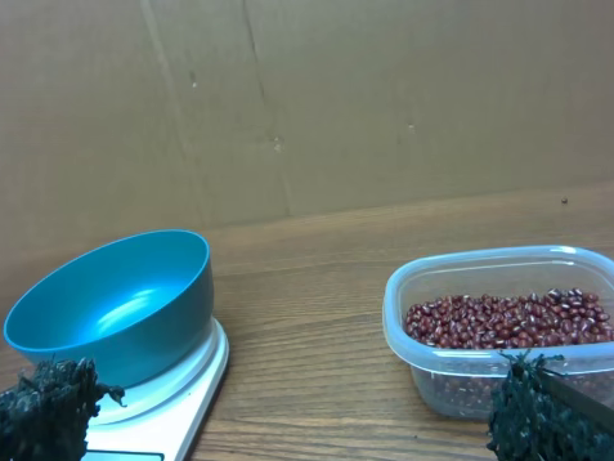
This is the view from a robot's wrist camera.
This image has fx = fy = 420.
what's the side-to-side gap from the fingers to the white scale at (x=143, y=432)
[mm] Approximately 115 millimetres left.
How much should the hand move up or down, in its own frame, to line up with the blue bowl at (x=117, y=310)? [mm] It's 170 millimetres down in the gripper's frame.
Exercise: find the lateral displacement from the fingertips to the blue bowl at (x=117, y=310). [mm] Probably 181 millimetres left.
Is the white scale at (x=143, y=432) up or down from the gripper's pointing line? It's down in the gripper's frame.
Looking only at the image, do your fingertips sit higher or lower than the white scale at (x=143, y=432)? The fingertips are higher in the image.
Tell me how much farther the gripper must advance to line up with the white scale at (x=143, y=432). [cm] 14.0 centimetres along the approach axis.
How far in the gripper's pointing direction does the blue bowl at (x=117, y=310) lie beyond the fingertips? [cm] About 26.4 centimetres along the axis.
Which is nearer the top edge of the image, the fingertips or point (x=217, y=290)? Point (x=217, y=290) is closer to the top edge than the fingertips.
